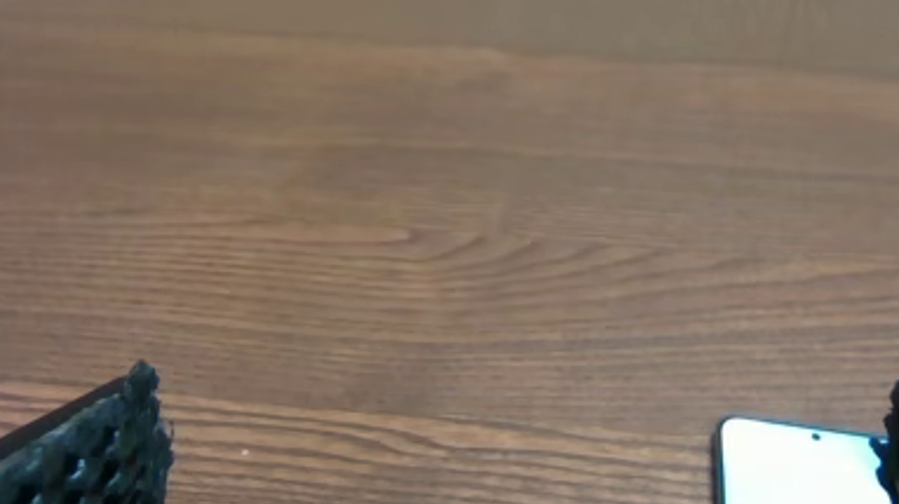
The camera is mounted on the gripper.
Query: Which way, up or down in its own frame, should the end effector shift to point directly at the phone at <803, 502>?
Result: down
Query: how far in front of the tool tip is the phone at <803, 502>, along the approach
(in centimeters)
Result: 11.8cm
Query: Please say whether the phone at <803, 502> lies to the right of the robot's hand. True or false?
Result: true
